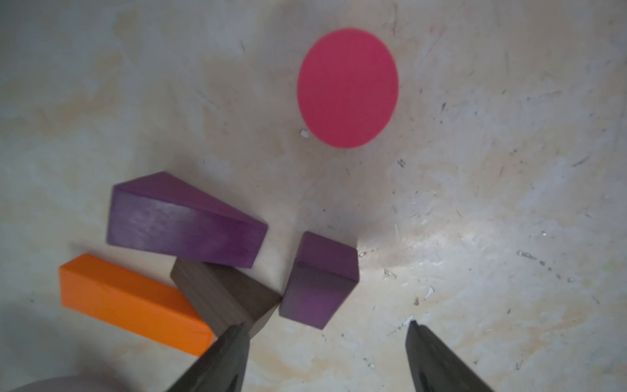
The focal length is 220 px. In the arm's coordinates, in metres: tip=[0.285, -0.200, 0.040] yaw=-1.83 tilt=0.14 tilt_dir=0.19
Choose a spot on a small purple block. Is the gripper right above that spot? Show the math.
Small purple block: at (320, 280)
Spot straight below the gripper: (323, 308)
Error right in the image ≈ -0.001 m
Error up in the image ≈ 0.019 m
Image right, in the arm's axes = (cos(yaw), sin(yaw)) = (cos(-1.83), sin(-1.83)) = (-0.256, -0.967)
Image up, in the arm's axes = (-sin(yaw), cos(yaw)) = (0.967, -0.256)
Move = error right · image right + error up · image up = -0.001 · (-0.256, -0.967) + 0.019 · (0.967, -0.256) = (0.019, -0.004) m
Goal = tip + move = (0.285, -0.200) + (0.019, -0.004) = (0.304, -0.204) m
Length of the move = √(0.019² + (-0.004)²) = 0.019 m
Lined up (within 0.02 m)? 0.019 < 0.02, so yes
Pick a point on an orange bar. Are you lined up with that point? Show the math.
Orange bar: at (132, 305)
Spot straight below the gripper: (323, 308)
Error right in the image ≈ -0.110 m
Error up in the image ≈ -0.011 m
Image right, in the arm's axes = (cos(yaw), sin(yaw)) = (cos(-1.83), sin(-1.83)) = (-0.256, -0.967)
Image up, in the arm's axes = (-sin(yaw), cos(yaw)) = (0.967, -0.256)
Move = error right · image right + error up · image up = -0.110 · (-0.256, -0.967) + (-0.011) · (0.967, -0.256) = (0.018, 0.109) m
Goal = tip + move = (0.285, -0.200) + (0.018, 0.109) = (0.303, -0.091) m
Length of the move = √(0.018² + 0.109²) = 0.110 m
Lined up (within 0.02 m)? 0.110 ≥ 0.02, so no
